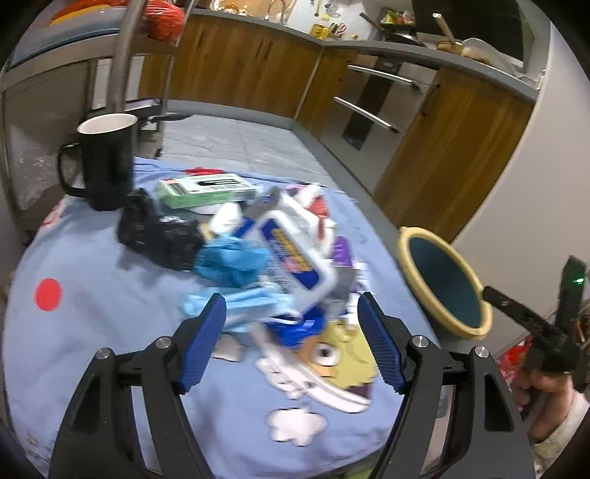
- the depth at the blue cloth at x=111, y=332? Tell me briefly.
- Estimated at 137 millimeters.
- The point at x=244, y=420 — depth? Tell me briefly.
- Estimated at 130 millimeters.
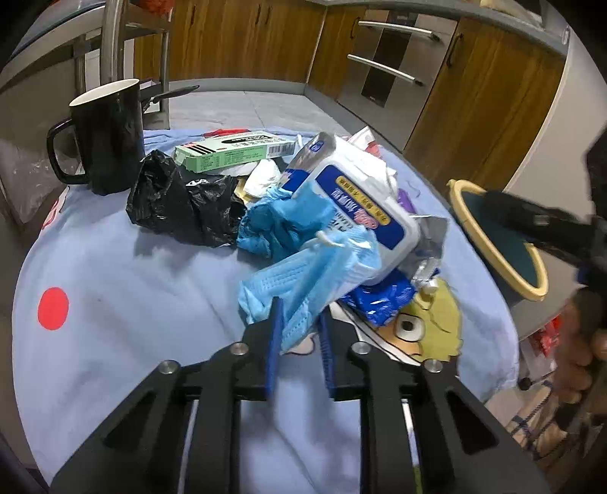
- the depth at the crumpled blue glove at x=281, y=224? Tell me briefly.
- Estimated at 146 millimeters.
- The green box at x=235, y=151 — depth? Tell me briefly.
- Estimated at 212 millimeters.
